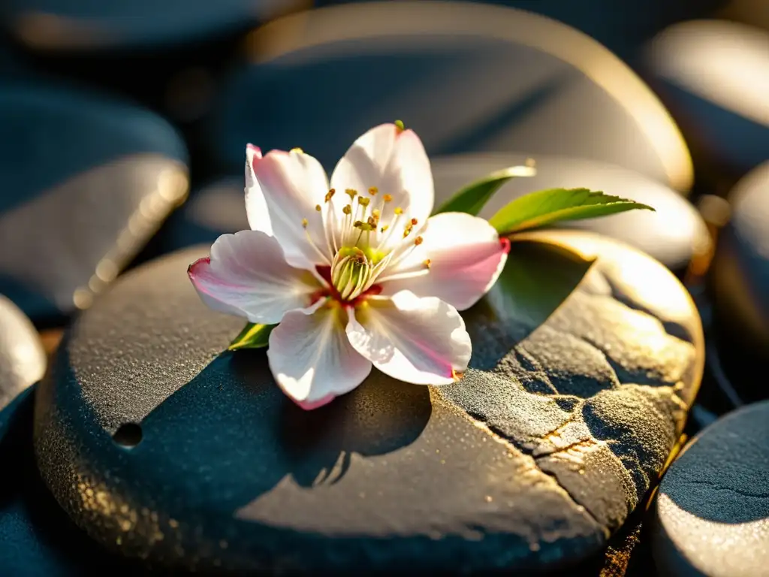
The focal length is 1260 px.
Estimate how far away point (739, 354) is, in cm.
18.7
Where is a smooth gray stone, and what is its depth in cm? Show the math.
Position in the image: (562, 171)
Edge pixels: (432, 160), (709, 236)
Size in pixels = √((709 − 432)² + (236 − 160)²) = 287 px
Physical size ≈ 4.6 cm
Depth = focal length × physical size / size in pixels = 1260 × 4.6 / 287 = 20.2 cm
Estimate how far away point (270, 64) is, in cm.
25.9
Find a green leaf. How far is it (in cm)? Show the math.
Position in the image: (558, 209)
Edge pixels: (489, 219), (650, 206)
Size in pixels = √((650 − 489)² + (219 − 206)²) = 162 px
Physical size ≈ 2.1 cm
Depth = focal length × physical size / size in pixels = 1260 × 2.1 / 162 = 16.3 cm
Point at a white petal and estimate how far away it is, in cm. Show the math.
Position in the image: (251, 278)
Edge pixels: (190, 265), (316, 291)
Size in pixels = √((316 − 190)² + (291 − 265)²) = 129 px
Physical size ≈ 1.5 cm
Depth = focal length × physical size / size in pixels = 1260 × 1.5 / 129 = 14.7 cm
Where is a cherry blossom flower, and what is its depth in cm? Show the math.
Position in the image: (352, 268)
Edge pixels: (214, 243), (484, 291)
Size in pixels = √((484 − 214)² + (291 − 243)²) = 274 px
Physical size ≈ 3.3 cm
Depth = focal length × physical size / size in pixels = 1260 × 3.3 / 274 = 15.2 cm
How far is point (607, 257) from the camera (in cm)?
17.7
